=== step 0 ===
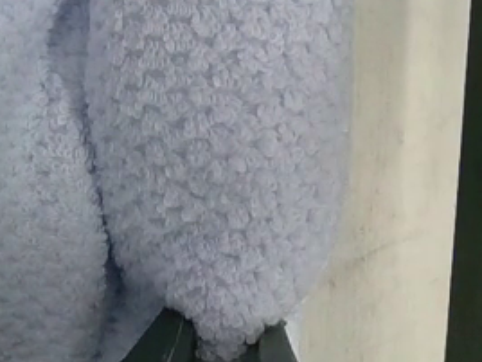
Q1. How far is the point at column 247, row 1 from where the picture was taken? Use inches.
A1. 5.1

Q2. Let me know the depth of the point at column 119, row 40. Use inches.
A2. 5.2

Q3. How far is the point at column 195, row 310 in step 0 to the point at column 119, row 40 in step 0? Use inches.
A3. 2.0

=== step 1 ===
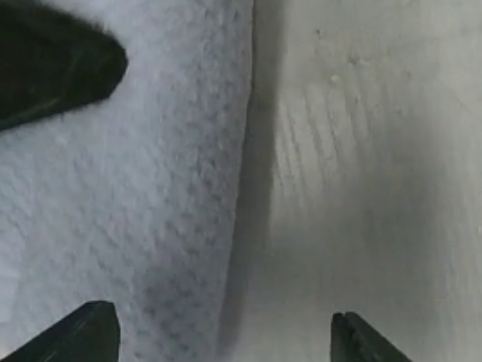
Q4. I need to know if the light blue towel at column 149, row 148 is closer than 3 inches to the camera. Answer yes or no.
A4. No

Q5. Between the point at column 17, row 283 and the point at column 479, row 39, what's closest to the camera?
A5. point at column 479, row 39

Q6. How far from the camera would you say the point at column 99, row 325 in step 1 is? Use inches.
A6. 5.3

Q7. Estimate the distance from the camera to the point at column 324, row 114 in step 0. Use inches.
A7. 5.4

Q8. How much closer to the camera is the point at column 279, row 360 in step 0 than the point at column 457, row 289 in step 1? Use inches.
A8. 2.9

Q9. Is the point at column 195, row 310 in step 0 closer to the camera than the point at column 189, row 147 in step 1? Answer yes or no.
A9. Yes

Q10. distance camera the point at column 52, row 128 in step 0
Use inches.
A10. 5.5

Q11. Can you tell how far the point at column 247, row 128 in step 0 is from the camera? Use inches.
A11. 5.1

